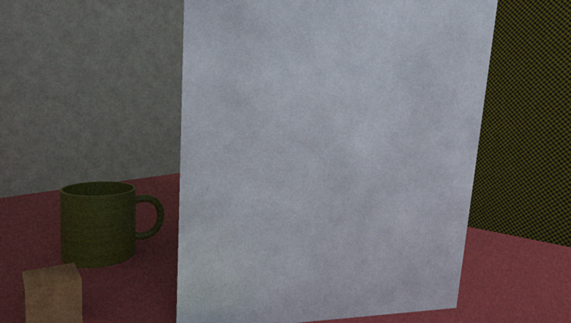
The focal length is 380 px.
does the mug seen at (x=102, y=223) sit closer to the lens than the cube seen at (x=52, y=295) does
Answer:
No
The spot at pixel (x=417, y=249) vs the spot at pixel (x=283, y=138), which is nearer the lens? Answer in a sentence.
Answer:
That would be the spot at pixel (x=283, y=138).
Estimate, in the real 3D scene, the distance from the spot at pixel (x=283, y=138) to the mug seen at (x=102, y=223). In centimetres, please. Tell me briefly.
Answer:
Straight line: 26.3 centimetres.
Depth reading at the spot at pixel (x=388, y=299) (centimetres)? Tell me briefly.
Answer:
About 38.7 centimetres.
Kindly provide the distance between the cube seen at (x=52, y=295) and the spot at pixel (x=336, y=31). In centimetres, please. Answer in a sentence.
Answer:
It's about 33.5 centimetres.
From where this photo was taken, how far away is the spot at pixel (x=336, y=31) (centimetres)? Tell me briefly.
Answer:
Around 33.0 centimetres.
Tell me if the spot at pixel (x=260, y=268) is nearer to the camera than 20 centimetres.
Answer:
No
